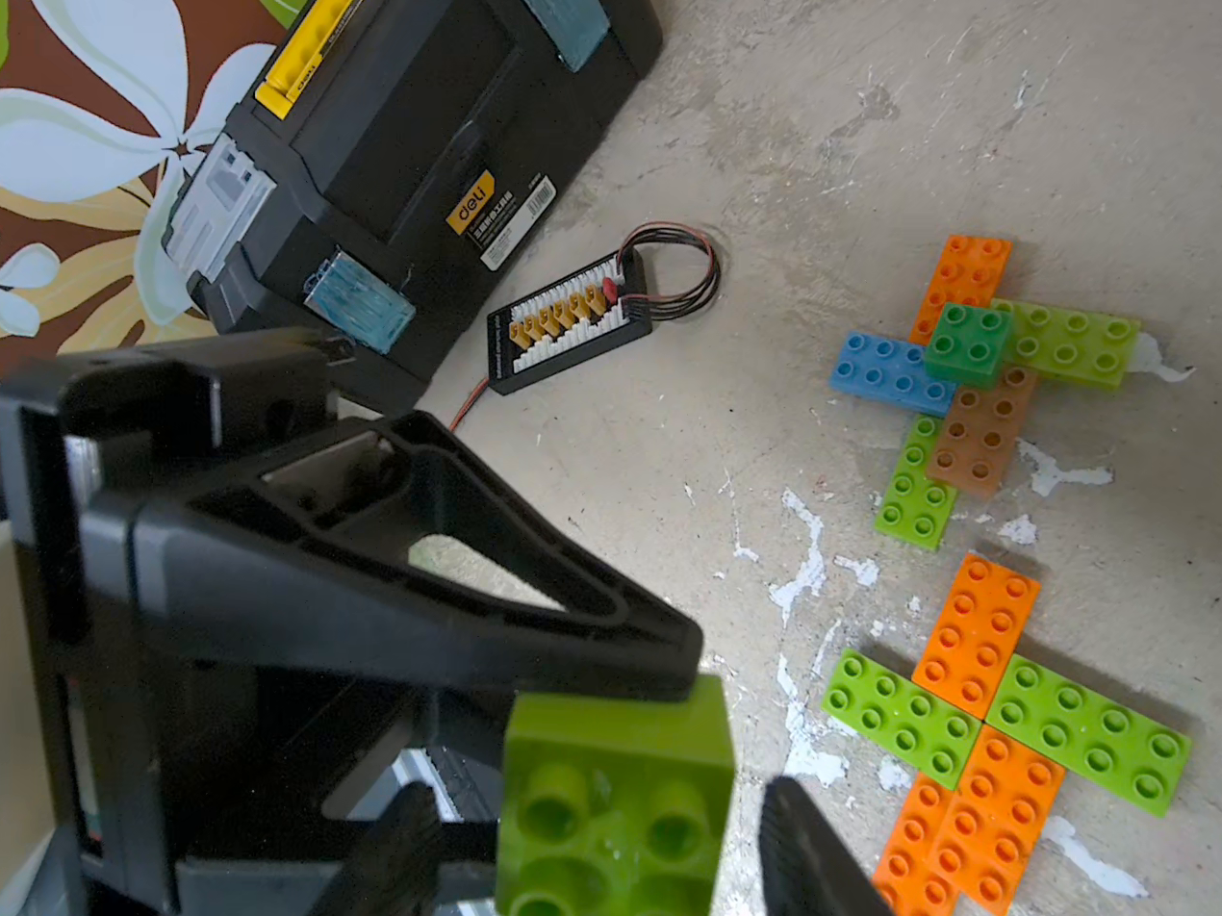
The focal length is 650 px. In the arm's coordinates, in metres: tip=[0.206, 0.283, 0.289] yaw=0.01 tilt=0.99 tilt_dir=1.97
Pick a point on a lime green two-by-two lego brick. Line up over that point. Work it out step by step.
Lime green two-by-two lego brick: pixel (612, 822)
Going straight down, the gripper lands at: (596, 816)
Error right in the image ≈ 0.006 m
Error up in the image ≈ 0.000 m
Image right, in the arm's axes = (cos(yaw), sin(yaw)) = (cos(0.01), sin(0.01)) = (1.000, 0.010)
Image up, in the arm's axes = (-sin(yaw), cos(yaw)) = (-0.010, 1.000)
Move = error right * image right + error up * image up = 0.006 * (1.000, 0.010) + 0.000 * (-0.010, 1.000) = (0.006, 0.000) m
New position = tip + move = (0.206, 0.283) + (0.006, 0.000) = (0.212, 0.283) m
Distance to move = sqrt(0.006^2 + 0.000^2) = 0.006 m
Lined up already (within 0.02 m)? 0.006 < 0.02, so yes
